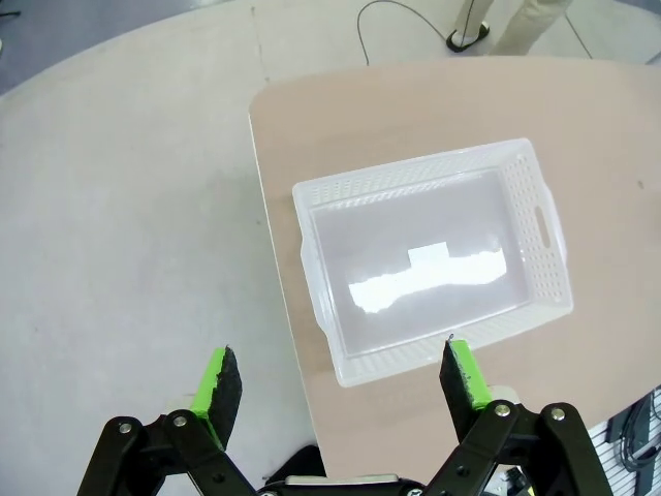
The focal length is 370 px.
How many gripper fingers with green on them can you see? Two fingers.
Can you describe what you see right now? I see an empty white plastic basket on a tan table with a rounded corner, with my black and green gripper fingers in front and part of a person standing on the far side.
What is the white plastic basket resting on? The basket is on the tan table.
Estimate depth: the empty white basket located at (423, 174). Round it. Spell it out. forty-three centimetres
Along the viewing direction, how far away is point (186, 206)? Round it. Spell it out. one hundred thirty-four centimetres
